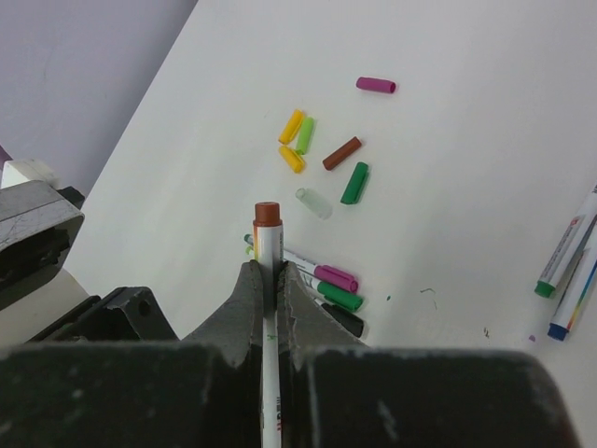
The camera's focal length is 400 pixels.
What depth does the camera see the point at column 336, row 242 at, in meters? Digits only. 0.369
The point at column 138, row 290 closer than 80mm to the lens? no
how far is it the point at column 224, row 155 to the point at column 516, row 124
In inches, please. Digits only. 12.8
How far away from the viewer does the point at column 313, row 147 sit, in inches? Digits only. 17.0
